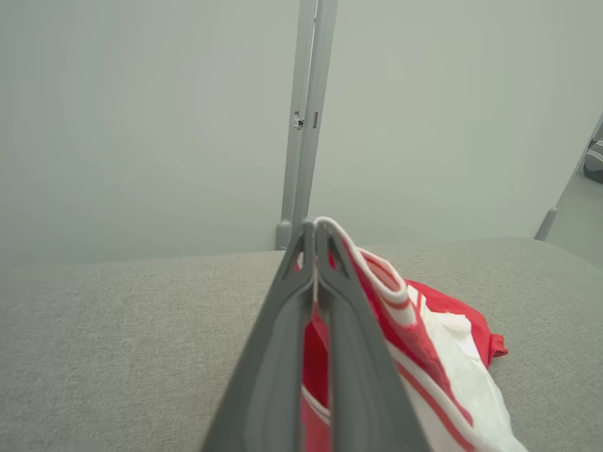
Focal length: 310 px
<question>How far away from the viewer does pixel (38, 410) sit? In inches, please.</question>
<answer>Somewhere near 7.9 inches.</answer>
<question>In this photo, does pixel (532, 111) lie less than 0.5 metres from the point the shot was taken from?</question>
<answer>No</answer>
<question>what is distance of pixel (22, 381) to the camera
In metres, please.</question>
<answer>About 0.216 metres from the camera.</answer>
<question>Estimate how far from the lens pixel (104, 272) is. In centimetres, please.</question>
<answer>33.2 centimetres, roughly.</answer>
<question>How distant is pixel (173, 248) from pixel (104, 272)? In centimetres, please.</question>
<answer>32.6 centimetres or so.</answer>
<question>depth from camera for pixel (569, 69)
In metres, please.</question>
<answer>Somewhere near 0.691 metres.</answer>
